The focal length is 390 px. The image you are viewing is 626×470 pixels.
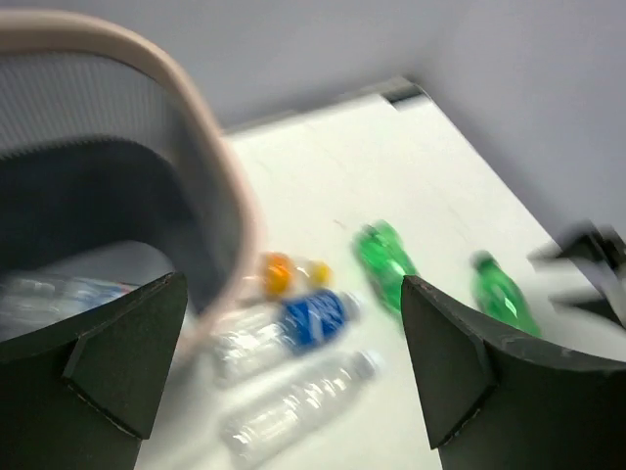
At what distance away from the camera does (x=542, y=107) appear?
2.324ft

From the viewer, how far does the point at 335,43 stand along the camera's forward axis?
0.65 metres

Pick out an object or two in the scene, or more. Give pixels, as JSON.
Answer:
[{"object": "clear bottle", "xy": [54, 295]}]

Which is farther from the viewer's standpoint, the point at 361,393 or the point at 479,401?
the point at 361,393

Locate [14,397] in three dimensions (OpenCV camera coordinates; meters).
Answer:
(-0.049, 0.026, 0.064)

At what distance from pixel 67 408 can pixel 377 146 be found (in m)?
0.71

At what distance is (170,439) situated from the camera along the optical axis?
16.73 inches

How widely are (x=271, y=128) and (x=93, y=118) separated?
0.38m

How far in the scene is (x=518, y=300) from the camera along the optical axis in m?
0.57

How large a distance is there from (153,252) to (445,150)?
23.30 inches

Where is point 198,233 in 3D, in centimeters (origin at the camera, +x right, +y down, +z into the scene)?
(-10.0, -0.5, 35.6)

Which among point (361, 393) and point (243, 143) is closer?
point (361, 393)

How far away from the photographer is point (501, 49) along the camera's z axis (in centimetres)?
72.6

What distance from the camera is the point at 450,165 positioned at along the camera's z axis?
29.91 inches

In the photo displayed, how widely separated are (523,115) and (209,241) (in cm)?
69.8

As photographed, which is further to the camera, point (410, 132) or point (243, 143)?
point (410, 132)

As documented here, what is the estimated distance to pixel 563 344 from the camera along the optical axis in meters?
0.63

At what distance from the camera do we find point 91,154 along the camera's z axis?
360 millimetres
